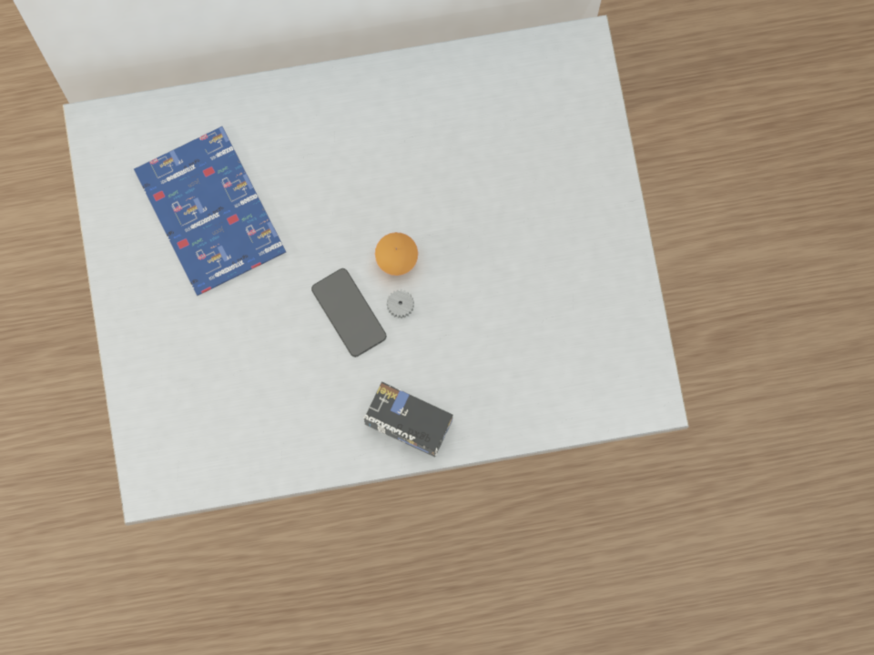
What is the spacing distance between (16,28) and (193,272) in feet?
4.276

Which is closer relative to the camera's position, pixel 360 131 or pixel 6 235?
pixel 360 131

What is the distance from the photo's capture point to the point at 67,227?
4.657 metres

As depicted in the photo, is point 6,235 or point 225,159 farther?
point 6,235

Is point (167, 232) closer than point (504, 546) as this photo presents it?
Yes

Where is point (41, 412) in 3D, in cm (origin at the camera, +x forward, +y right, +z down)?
(458.1, -83.3, 17.9)

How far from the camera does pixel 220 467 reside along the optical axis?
142.70 inches

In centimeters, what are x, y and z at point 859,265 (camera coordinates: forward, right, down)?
(465.5, 90.5, -13.3)

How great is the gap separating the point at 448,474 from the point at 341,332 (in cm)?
96.8

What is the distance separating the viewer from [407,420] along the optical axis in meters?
3.569

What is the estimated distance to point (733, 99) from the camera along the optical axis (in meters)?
4.723

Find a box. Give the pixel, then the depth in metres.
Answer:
[408,418], 3.570 metres

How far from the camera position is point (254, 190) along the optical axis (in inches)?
145.84

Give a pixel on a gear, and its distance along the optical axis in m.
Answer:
(400, 308), 3.658 m

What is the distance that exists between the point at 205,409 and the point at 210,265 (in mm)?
246

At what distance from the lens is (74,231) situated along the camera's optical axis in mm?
4656

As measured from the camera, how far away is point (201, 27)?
3.673 m

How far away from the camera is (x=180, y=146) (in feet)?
12.199

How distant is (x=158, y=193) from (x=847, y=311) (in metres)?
1.651
